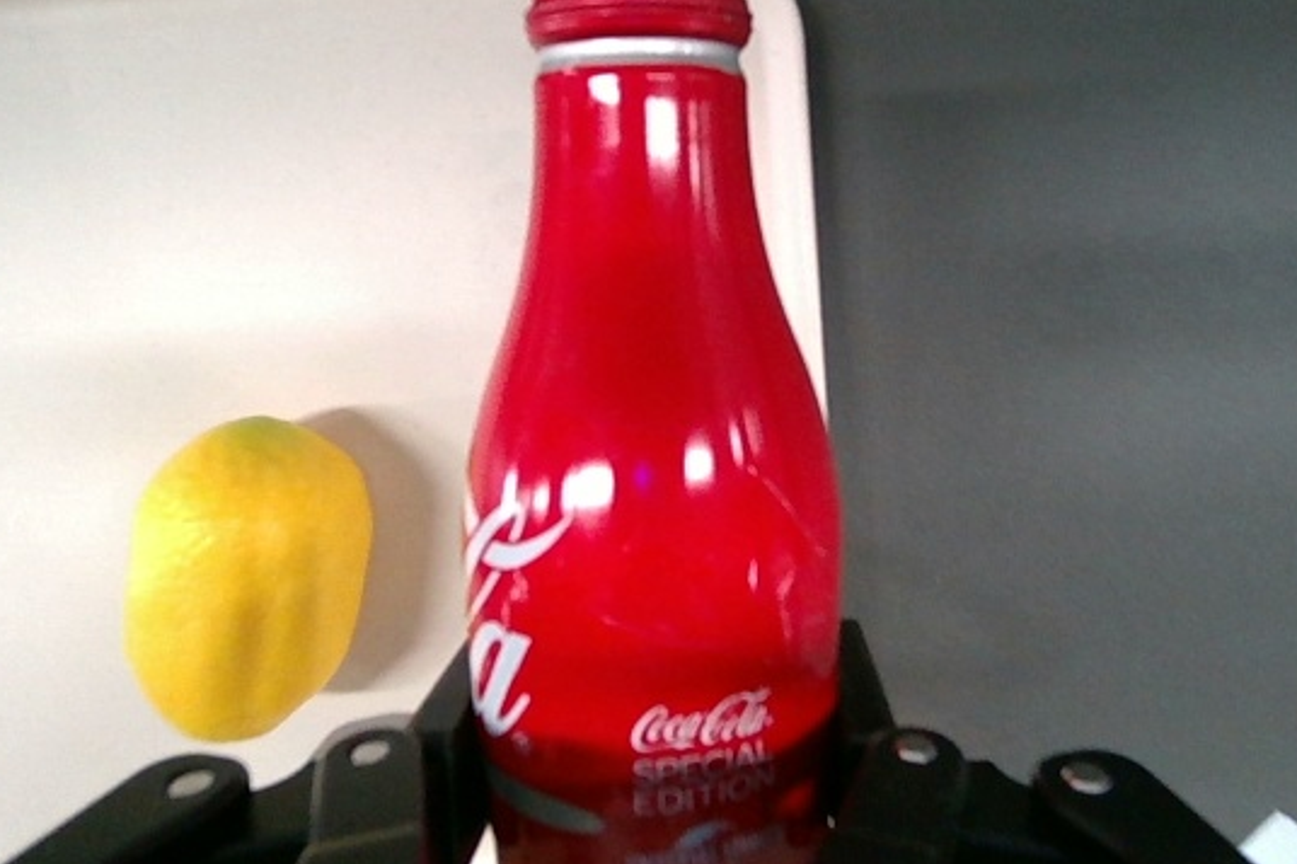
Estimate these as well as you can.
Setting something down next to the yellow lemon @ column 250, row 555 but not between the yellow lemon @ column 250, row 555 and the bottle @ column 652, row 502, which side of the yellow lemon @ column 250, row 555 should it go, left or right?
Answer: left
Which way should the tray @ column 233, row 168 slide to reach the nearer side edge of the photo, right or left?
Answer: left
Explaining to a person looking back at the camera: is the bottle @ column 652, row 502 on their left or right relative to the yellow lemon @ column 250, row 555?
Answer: left
